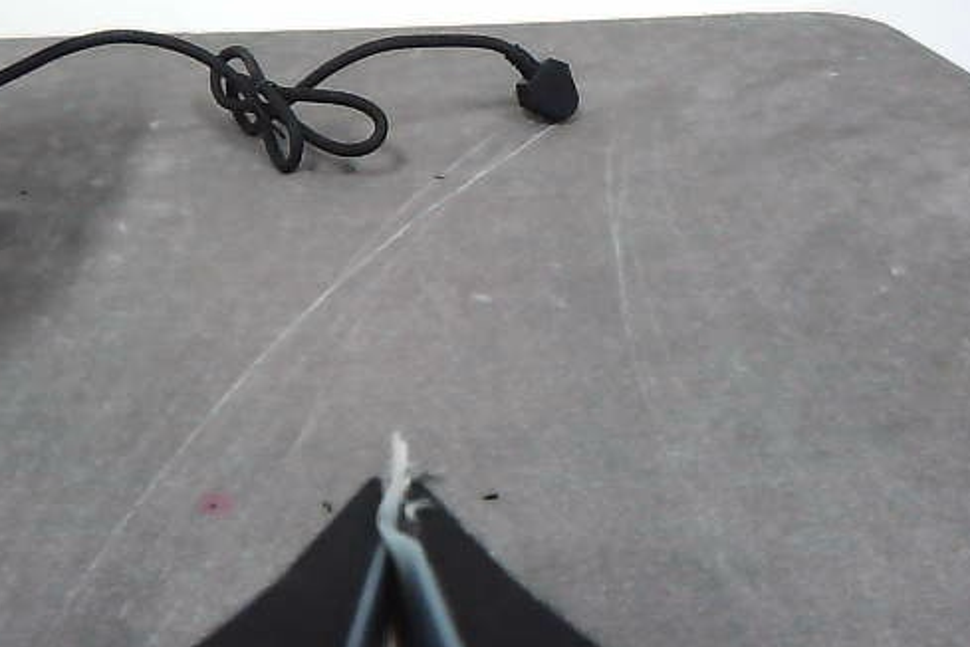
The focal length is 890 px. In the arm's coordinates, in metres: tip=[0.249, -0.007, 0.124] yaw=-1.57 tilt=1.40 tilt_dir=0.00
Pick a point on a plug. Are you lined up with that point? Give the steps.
Plug: at (550, 88)
Going straight down, the gripper lands: below the image
Error right in the image ≈ 0.094 m
Error up in the image ≈ 0.431 m
Image right, in the arm's axes = (cos(yaw), sin(yaw)) = (cos(-1.57), sin(-1.57)) = (0.001, -1.000)
Image up, in the arm's axes = (-sin(yaw), cos(yaw)) = (1.000, 0.001)
Move = error right · image right + error up · image up = 0.094 · (0.001, -1.000) + 0.431 · (1.000, 0.001) = (0.431, -0.094) m
New position = tip + move = (0.249, -0.007) + (0.431, -0.094) = (0.680, -0.101) m
Distance to move = √(0.431² + (-0.094)²) = 0.441 m
Lined up (within 0.02 m)? 0.441 ≥ 0.02, so no
